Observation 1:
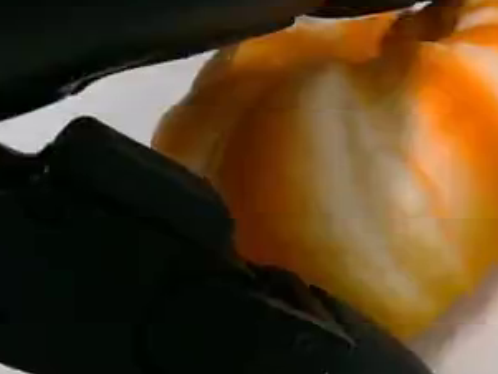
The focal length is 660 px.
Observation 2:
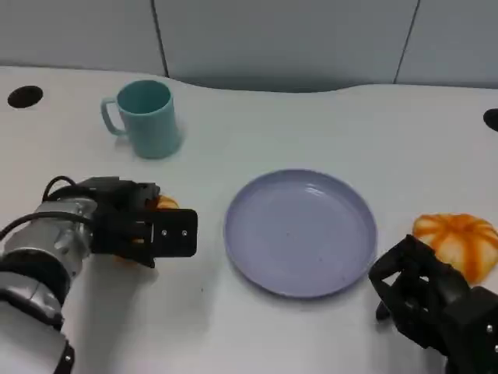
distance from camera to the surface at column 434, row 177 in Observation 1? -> 123 millimetres
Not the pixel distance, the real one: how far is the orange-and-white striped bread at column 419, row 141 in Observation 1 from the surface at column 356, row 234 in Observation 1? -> 22 millimetres
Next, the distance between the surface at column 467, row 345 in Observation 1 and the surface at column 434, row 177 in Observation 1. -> 41 millimetres
